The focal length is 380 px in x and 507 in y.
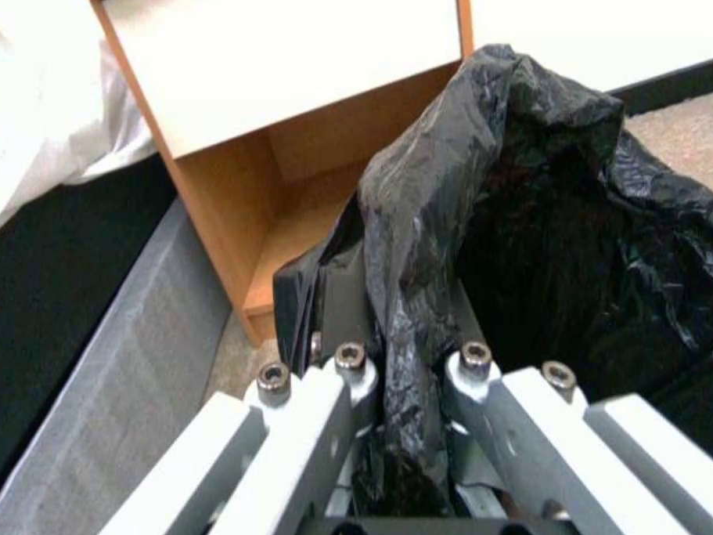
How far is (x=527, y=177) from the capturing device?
15.5cm

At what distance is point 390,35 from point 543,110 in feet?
0.996

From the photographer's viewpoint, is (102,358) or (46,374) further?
(102,358)

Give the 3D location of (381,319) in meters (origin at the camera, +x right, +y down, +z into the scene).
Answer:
(0.007, 0.010, 0.102)

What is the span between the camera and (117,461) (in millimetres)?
420

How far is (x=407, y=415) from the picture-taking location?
88 mm

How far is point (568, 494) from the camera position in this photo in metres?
0.063

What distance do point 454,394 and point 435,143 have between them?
5.8 centimetres

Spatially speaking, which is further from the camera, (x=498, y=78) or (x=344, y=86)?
(x=344, y=86)

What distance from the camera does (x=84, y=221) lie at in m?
0.453

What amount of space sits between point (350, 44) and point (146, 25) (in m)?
0.226

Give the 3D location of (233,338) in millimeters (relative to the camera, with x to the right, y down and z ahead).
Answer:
(-216, 94, 668)

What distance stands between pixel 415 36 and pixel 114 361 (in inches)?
17.28

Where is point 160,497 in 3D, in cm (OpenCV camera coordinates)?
(-3.3, 2.9, 6.4)

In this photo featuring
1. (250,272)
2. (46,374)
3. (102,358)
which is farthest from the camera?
(250,272)

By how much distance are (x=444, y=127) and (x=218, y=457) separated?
9.4 cm

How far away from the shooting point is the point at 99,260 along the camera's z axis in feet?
1.524

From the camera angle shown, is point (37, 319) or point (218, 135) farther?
point (218, 135)

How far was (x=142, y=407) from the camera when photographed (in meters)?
0.468

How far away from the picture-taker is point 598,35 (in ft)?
2.273

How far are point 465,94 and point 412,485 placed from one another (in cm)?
9.2

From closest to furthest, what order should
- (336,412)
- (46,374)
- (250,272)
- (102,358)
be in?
(336,412)
(46,374)
(102,358)
(250,272)

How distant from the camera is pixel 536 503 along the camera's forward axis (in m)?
0.073
